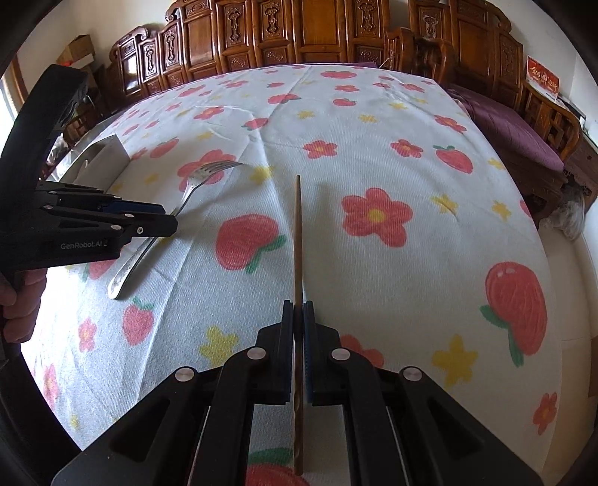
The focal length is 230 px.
[request] depth of the spot at pixel (492, 240)
Answer in cm. Answer in a sentence.
[reply] The spot at pixel (492, 240) sits 14.0 centimetres from the camera.
[request] Is it the case that the spot at pixel (397, 86) lies farther from the camera than the spot at pixel (254, 62)? Reply YES or NO.
[reply] NO.
[request] which is deeper the spot at pixel (262, 167) or the spot at pixel (389, 185)
Answer in a sentence.
[reply] Of the spot at pixel (262, 167) and the spot at pixel (389, 185), the more distant from the viewpoint is the spot at pixel (262, 167).
